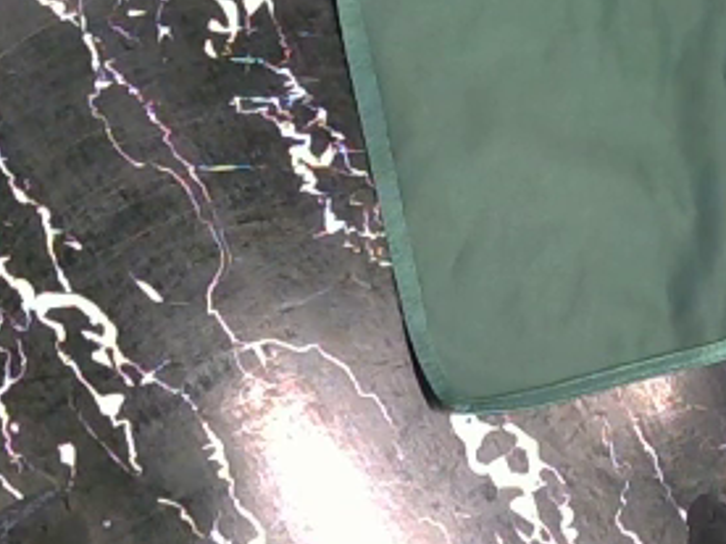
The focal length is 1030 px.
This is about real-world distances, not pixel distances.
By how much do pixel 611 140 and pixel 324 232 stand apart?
118mm

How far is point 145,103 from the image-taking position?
353 mm

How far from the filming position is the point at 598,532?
14.66 inches

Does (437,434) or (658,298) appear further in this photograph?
(658,298)

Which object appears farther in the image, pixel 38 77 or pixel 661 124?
pixel 661 124

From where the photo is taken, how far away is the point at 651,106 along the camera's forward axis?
401 mm

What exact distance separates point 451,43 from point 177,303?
13.8 cm

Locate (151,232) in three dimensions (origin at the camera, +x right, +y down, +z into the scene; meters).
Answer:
(-0.070, -0.012, 0.348)

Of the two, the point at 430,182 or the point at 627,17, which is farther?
the point at 627,17

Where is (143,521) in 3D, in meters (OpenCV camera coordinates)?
(-0.072, 0.082, 0.333)

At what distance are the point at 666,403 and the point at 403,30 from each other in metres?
0.170

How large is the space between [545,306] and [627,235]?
0.044 m

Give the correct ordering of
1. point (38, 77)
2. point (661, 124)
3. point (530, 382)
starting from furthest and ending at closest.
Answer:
point (661, 124) > point (530, 382) > point (38, 77)

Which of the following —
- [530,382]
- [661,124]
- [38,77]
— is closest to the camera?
[38,77]

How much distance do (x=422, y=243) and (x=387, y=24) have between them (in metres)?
0.079

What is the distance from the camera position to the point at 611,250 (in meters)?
0.389

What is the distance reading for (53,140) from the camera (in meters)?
0.344

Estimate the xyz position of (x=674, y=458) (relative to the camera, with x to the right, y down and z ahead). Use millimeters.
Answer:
(120, 72, 384)

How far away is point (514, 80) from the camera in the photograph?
38.8 cm

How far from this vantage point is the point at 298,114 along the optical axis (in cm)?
36.6

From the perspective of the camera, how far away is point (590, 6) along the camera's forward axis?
400 mm

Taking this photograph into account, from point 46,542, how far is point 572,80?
1.021 ft

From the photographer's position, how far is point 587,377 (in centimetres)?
37.9
